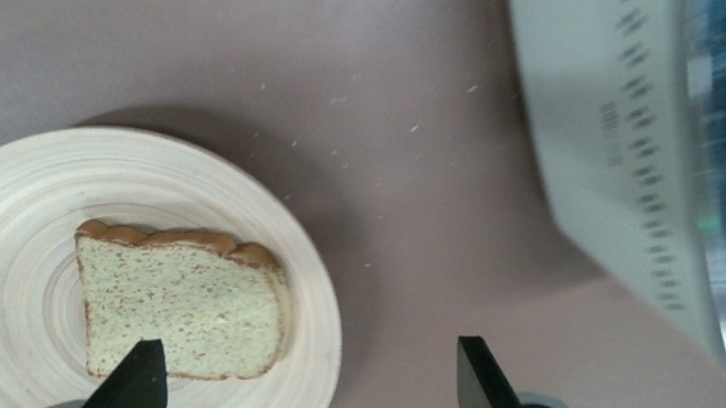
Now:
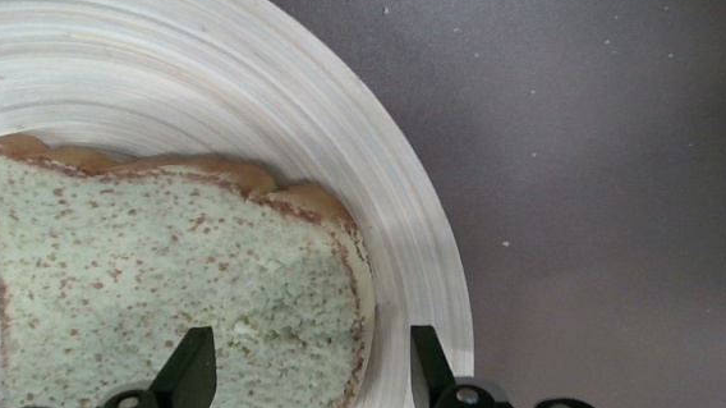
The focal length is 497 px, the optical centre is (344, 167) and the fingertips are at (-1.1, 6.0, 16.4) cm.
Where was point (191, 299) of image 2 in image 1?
[192, 307]
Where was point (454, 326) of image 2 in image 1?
[330, 315]
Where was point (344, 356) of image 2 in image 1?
[274, 332]
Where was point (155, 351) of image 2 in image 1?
[173, 333]
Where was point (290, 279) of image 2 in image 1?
[245, 295]
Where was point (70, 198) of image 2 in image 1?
[126, 258]
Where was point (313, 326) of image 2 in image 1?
[258, 318]
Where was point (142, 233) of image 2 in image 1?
[165, 274]
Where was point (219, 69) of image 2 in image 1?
[203, 190]
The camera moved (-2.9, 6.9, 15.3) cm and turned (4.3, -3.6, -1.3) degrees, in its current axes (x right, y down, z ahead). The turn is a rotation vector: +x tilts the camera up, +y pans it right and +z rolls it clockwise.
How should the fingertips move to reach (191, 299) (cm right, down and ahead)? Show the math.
In image 1: (192, 307)
Lens distortion: small
Without the rotation = (192, 307) rotated by (-4.3, 3.6, 1.3) degrees = (219, 342)
Parallax in y = 342 − 299 = 43 px
Pixels from centre = 342 − 167 = 175 px
Depth = (focal length × move down − pixels from centre × move ahead) ÷ parallax = (497 × 6.9 − 175 × 15.3) ÷ 43 = (3429.3 − 2677.5) ÷ 43 = 751.8 ÷ 43 = 17.5 cm
Right of the camera = (x − centre x) × depth ÷ focal length = (191 − 344) × 17.5 ÷ 497 = -5.4 cm
Down from the camera = (y − centre y) × depth ÷ focal length = (299 − 167) × 17.5 ÷ 497 = 4.6 cm
Offset = (right, down, depth) − fingertips = (-5.4, 4.6, 17.5) − (-1.1, 6.0, 16.4) = (-4.3, -1.4, 1.1) cm
Between the fingers? maybe
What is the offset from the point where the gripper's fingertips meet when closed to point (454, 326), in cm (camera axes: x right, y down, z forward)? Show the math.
In image 1: (330, 315)
Lens distortion: small
Without the rotation = (330, 315) rotated by (-4.3, 3.6, 1.3) degrees = (357, 357)
Parallax in x = 357 − 454 = -97 px
Pixels from centre = 357 − 344 = 13 px
Depth = (focal length × move right − pixels from centre × move ahead) ÷ parallax = (497 × (-2.9) − 13 × 15.3) ÷ (-97) = (-1441.3 − 198.9) ÷ (-97) = -1640.2 ÷ (-97) = 16.9 cm
Right of the camera = (x − centre x) × depth ÷ focal length = (454 − 344) × 16.9 ÷ 497 = 3.7 cm
Down from the camera = (y − centre y) × depth ÷ focal length = (326 − 167) × 16.9 ÷ 497 = 5.4 cm
Offset = (right, down, depth) − fingertips = (3.7, 5.4, 16.9) − (-1.1, 6.0, 16.4) = (4.8, -0.6, 0.5) cm
Between the fingers? maybe
